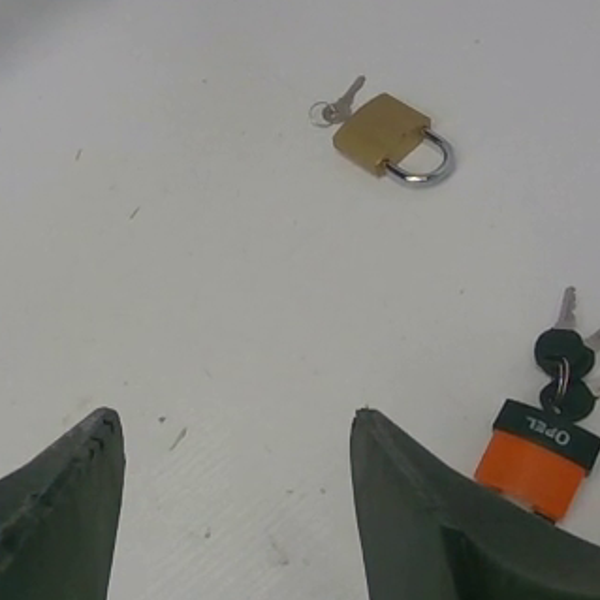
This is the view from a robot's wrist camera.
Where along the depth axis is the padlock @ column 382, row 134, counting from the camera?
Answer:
44.5 centimetres
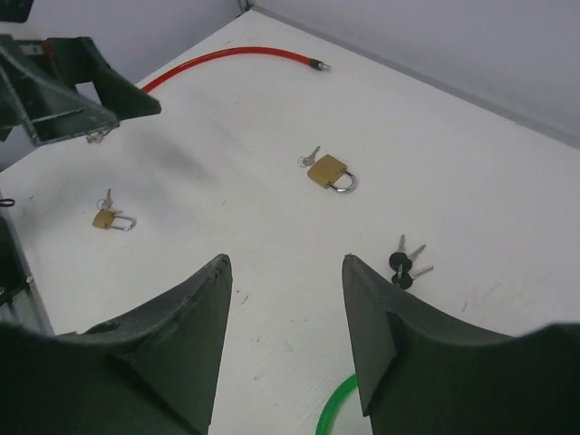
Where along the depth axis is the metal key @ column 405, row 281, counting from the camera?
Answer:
42.2 centimetres
